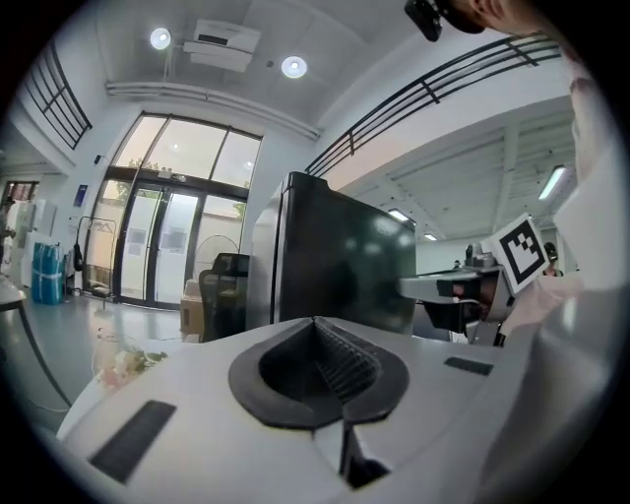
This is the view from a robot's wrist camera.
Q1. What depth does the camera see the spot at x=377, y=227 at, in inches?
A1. 12

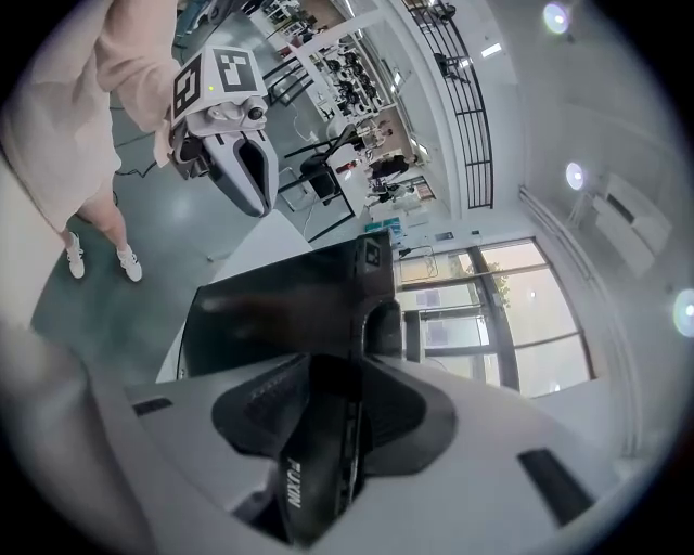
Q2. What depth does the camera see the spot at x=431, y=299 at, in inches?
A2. 135

